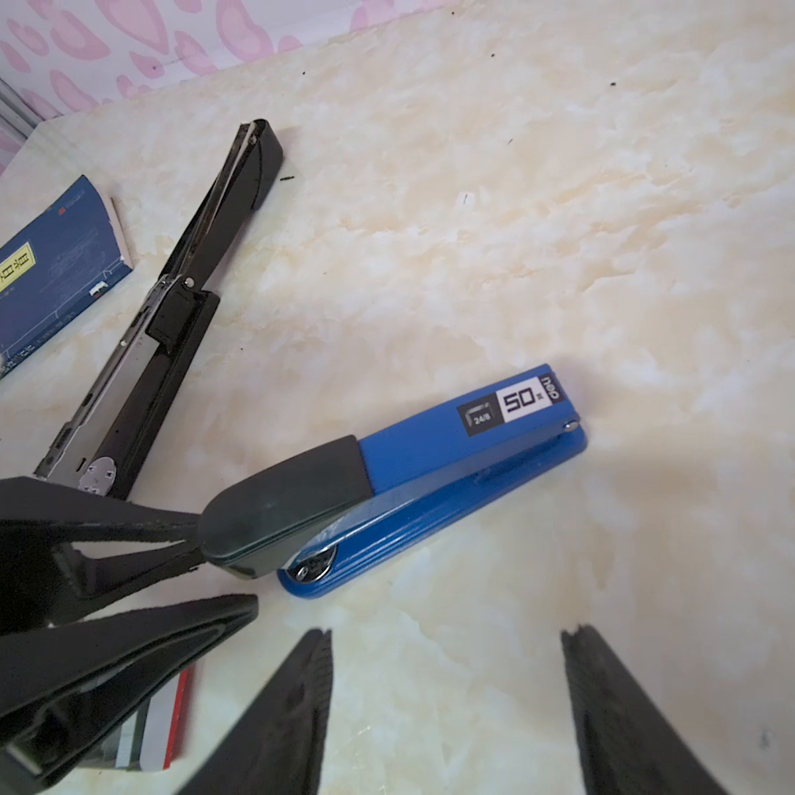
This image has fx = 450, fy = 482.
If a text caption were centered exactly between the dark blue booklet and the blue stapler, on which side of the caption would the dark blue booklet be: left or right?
left
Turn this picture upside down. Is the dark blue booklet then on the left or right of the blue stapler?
right
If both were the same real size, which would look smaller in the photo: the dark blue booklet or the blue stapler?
the dark blue booklet
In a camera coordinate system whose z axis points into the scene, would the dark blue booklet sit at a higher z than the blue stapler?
yes
